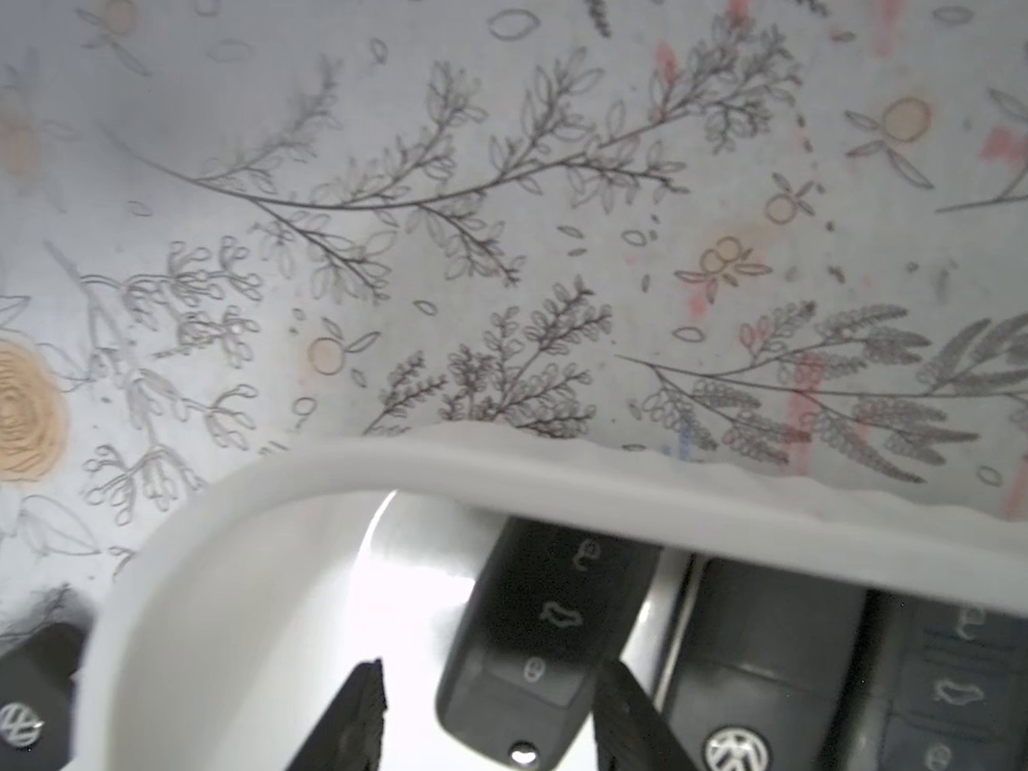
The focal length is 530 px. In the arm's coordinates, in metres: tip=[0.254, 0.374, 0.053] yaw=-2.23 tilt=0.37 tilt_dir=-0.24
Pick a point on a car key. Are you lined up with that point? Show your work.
Car key: pixel (771, 633)
Spot straight below the gripper: (506, 624)
Offset right in the image ≈ 0.055 m
Offset up in the image ≈ 0.002 m
Image right, in the arm's axes = (cos(yaw), sin(yaw)) = (cos(-2.23), sin(-2.23)) = (-0.612, -0.790)
Image up, in the arm's axes = (-sin(yaw), cos(yaw)) = (0.790, -0.612)
Move = offset right · image right + offset up · image up = 0.055 · (-0.612, -0.790) + 0.002 · (0.790, -0.612) = (-0.032, -0.045) m
New position = tip + move = (0.254, 0.374) + (-0.032, -0.045) = (0.222, 0.329) m
Distance to move = √((-0.032)² + (-0.045)²) = 0.055 m
Lined up (within 0.02 m)? 0.055 ≥ 0.02, so no
